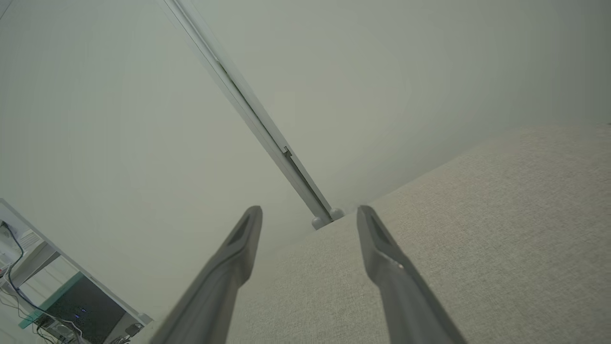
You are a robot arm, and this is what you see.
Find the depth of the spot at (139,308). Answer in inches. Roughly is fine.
40
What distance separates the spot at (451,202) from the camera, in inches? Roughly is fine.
13
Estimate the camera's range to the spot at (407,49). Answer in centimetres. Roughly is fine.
63
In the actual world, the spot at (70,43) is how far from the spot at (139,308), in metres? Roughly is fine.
1.07
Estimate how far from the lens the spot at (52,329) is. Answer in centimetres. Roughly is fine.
152
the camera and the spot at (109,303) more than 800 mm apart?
yep
